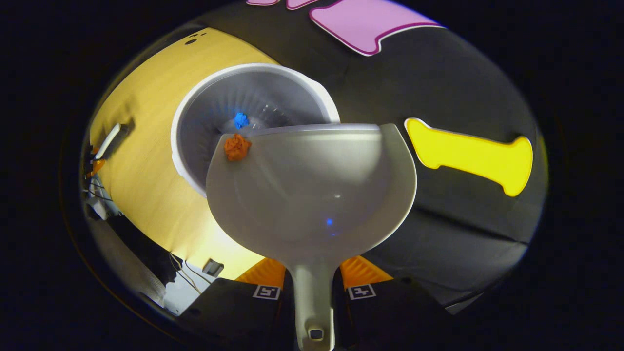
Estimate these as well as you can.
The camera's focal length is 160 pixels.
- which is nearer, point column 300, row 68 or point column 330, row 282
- Point column 330, row 282.
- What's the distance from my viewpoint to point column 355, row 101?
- Approx. 29.6 cm.
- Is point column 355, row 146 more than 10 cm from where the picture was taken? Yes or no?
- Yes.
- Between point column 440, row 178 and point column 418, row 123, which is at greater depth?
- Point column 440, row 178.
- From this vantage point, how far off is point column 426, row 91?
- Approx. 15.6 cm.
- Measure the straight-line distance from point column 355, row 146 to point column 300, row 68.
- Approx. 29.3 cm.
